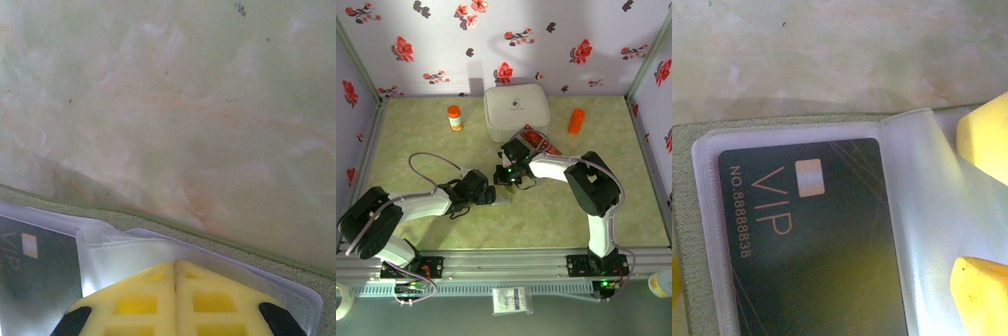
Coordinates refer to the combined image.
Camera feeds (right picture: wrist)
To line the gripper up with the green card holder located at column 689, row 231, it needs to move 4 centimeters left.
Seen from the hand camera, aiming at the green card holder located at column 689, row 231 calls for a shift up.
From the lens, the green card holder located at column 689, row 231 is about 8 centimeters away.
